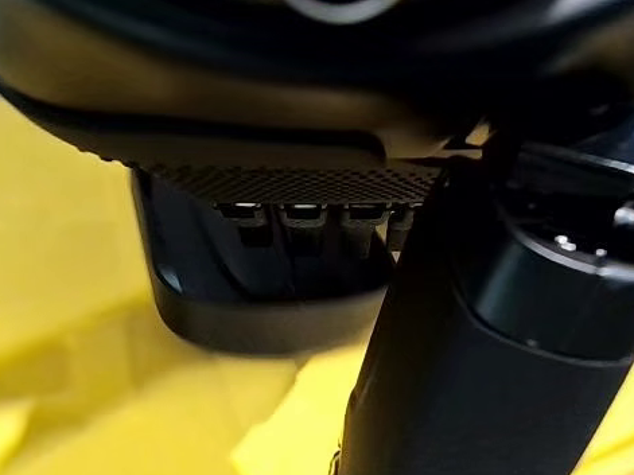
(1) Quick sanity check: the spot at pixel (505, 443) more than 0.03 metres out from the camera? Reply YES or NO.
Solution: YES
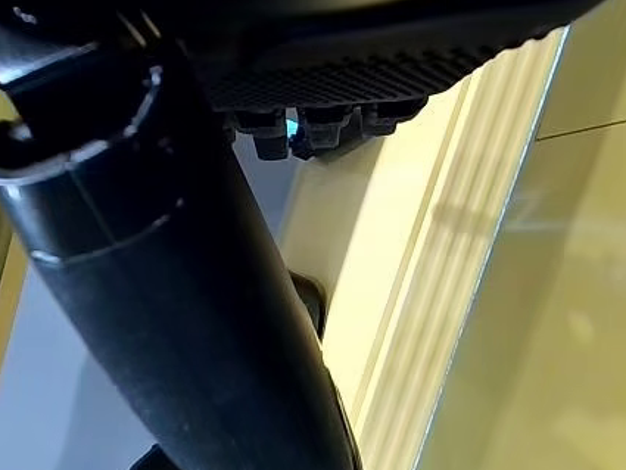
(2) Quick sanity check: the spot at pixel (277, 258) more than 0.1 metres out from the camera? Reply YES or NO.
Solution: NO
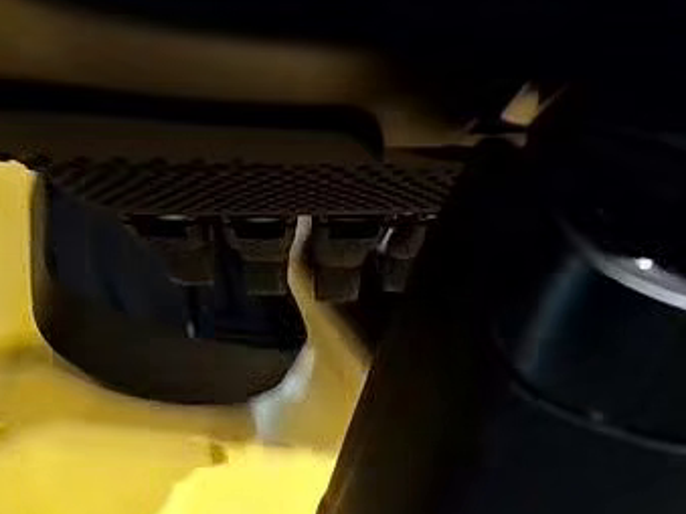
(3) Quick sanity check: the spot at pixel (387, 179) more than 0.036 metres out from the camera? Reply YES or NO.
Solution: YES
